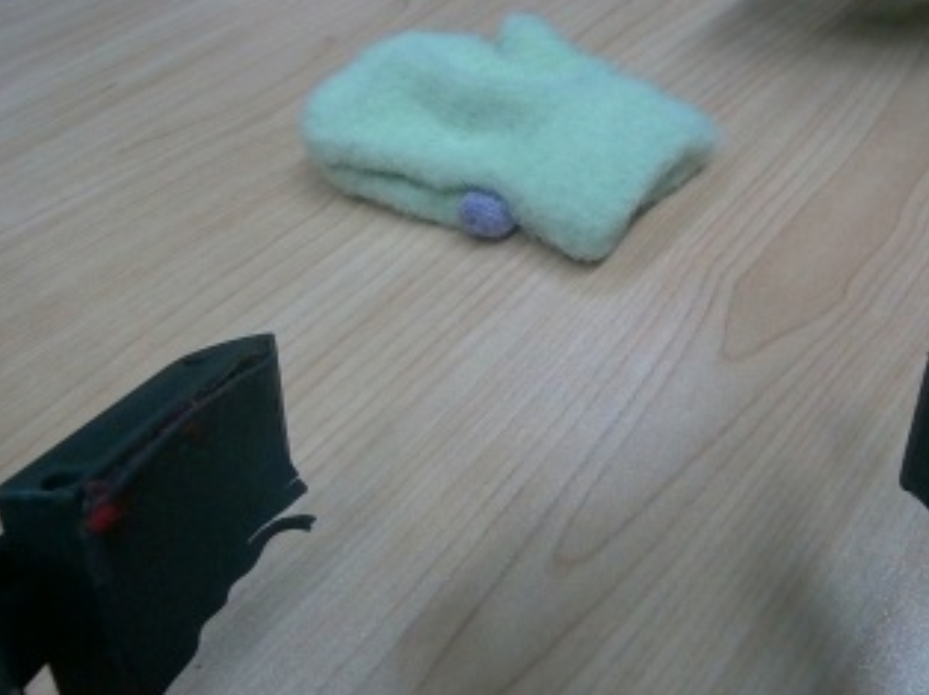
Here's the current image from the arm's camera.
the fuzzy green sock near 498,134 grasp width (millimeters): 107
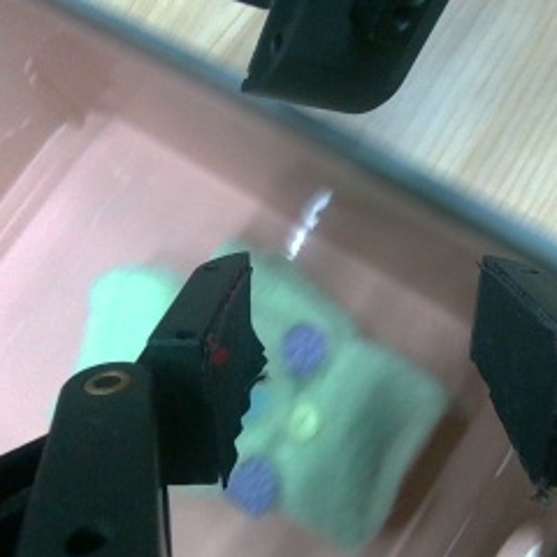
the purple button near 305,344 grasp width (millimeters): 15
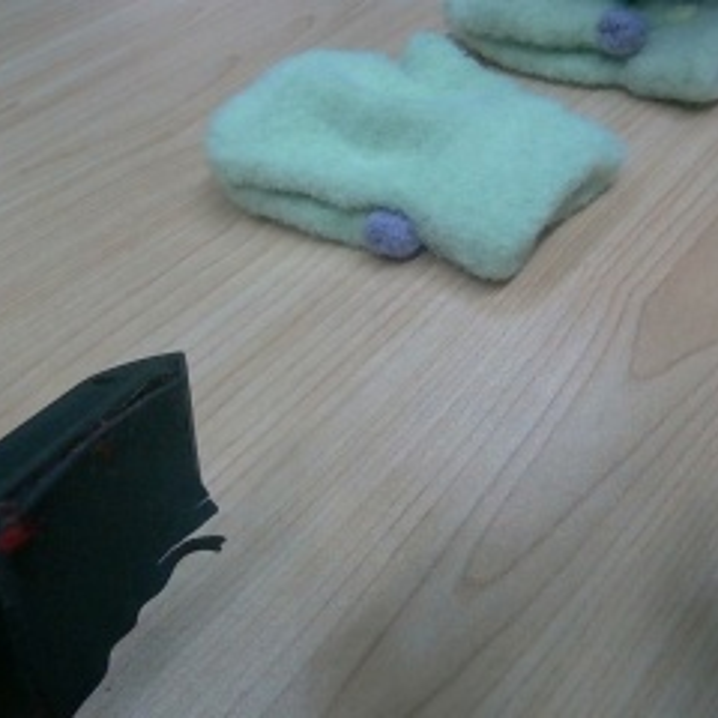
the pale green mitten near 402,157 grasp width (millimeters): 108
